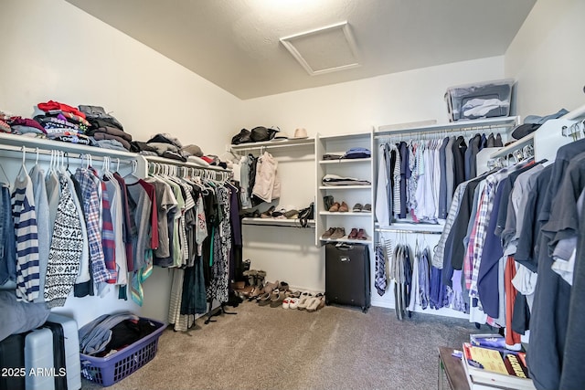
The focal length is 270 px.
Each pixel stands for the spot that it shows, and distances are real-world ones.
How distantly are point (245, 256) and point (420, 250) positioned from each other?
230 cm

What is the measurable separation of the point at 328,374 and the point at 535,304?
1.50m

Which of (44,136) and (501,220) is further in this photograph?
(44,136)

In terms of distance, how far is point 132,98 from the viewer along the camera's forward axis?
93.5 inches

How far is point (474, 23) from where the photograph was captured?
2.15 metres

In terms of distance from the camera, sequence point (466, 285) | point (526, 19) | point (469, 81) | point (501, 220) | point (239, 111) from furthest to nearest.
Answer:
point (239, 111) → point (469, 81) → point (526, 19) → point (466, 285) → point (501, 220)

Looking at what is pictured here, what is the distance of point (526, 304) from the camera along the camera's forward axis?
1.13m

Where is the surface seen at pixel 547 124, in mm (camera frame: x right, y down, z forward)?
(1072, -295, 1122)

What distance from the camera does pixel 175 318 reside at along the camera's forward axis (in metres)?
2.48

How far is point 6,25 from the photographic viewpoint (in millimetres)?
1636

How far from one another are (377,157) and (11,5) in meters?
3.14

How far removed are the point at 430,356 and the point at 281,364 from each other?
1175 millimetres

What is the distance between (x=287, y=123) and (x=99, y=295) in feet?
8.93

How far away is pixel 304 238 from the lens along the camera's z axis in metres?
3.49

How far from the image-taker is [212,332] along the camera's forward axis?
2461 millimetres

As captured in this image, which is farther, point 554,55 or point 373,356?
point 373,356

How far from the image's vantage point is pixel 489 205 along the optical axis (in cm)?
142

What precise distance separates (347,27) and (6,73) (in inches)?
92.8

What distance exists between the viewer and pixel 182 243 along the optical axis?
86.4 inches

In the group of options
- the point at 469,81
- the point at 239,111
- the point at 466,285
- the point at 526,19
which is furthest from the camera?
the point at 239,111

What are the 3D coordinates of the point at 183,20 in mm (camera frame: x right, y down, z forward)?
(-864, -1381, 2115)

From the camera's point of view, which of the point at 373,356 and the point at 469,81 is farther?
the point at 469,81

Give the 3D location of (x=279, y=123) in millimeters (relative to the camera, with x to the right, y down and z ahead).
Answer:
(-181, -972, 3645)
